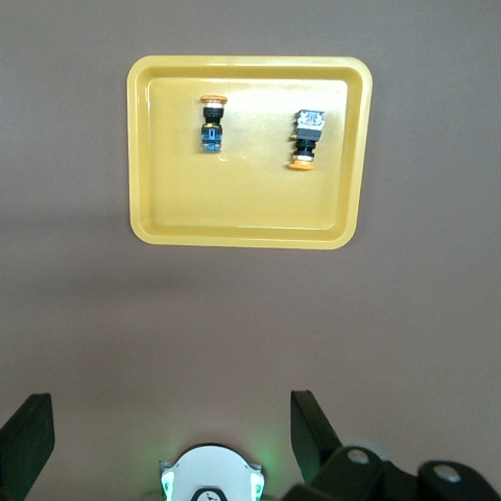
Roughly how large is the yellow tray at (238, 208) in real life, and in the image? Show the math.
Actual size ≈ 33.3 cm
Edge pixels: (129, 150), (365, 153)
Size in pixels = √((365 - 129)² + (153 - 150)²) = 236 px
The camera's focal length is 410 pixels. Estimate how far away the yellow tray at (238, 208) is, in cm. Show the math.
Depth = focal length · actual size / size in pixels = 410 · 33.3 / 236 = 57.9 cm
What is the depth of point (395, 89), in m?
0.556
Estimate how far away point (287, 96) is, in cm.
57.1
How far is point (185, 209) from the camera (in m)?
0.625
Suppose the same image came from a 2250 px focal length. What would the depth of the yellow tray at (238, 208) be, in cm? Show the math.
Depth = focal length · actual size / size in pixels = 2250 · 33.3 / 236 = 317.5 cm
